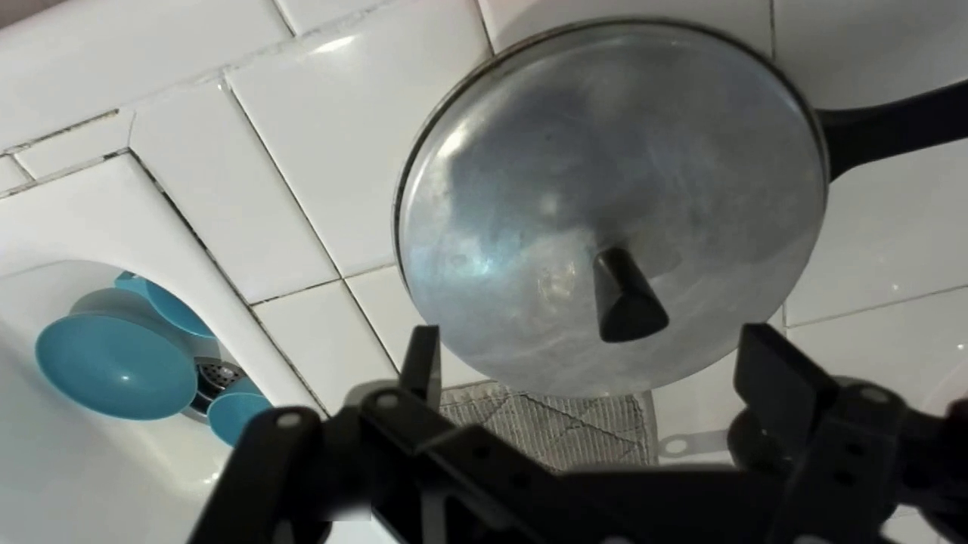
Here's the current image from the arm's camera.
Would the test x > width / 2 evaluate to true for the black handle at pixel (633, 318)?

Yes.

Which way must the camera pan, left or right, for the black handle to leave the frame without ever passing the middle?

Left.

